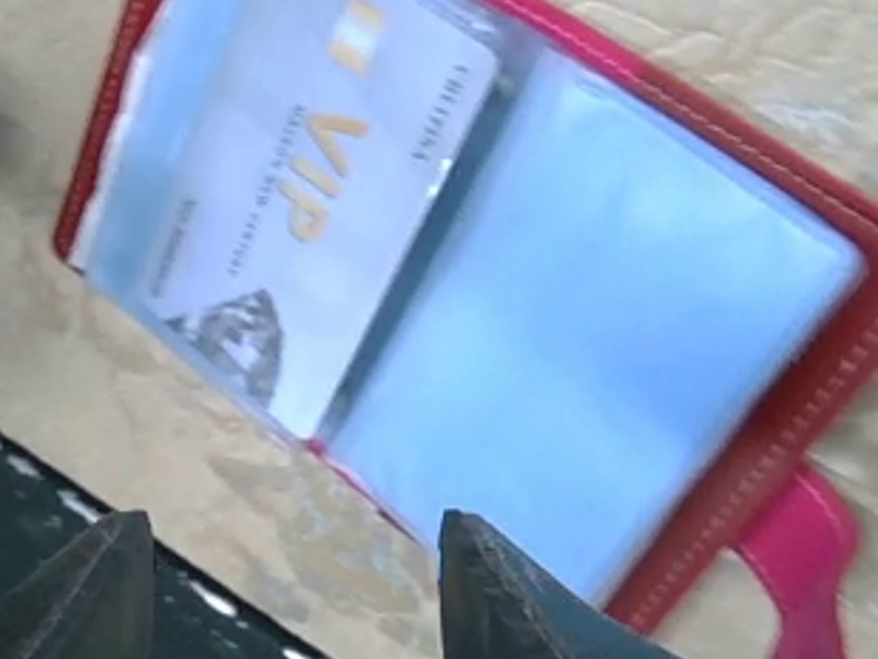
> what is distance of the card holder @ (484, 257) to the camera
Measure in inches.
7.7
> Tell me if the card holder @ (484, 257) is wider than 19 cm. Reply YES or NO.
NO
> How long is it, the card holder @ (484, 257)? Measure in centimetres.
15.7
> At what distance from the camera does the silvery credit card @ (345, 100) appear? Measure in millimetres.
201
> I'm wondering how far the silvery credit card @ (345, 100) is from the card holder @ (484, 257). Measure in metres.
0.038
